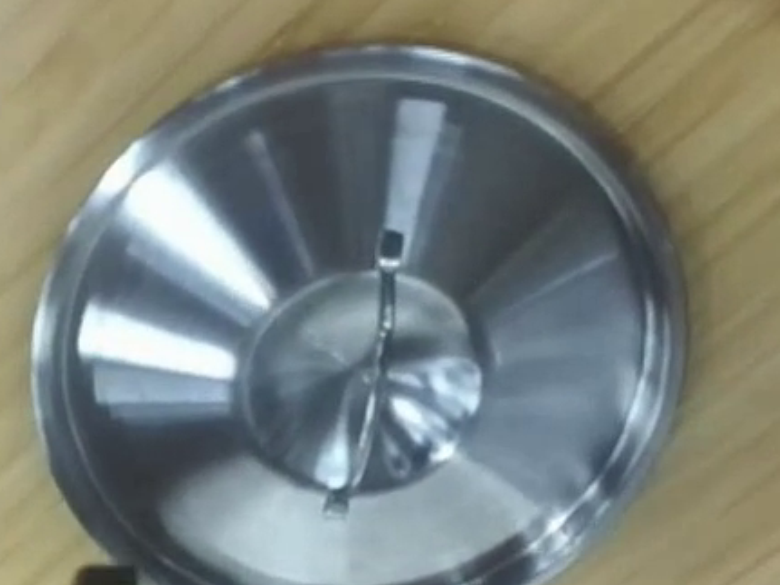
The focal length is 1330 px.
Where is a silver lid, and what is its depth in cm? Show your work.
Location: (263, 520)
Edges: (102, 176), (616, 507)
Size in the image = √((616 - 102)² + (507 - 176)²) = 611 px
Physical size ≈ 11.7 cm
Depth = focal length · physical size / size in the image = 1330 · 11.7 / 611 = 25.5 cm
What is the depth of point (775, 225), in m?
0.240
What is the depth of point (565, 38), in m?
0.220
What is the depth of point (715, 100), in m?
0.227
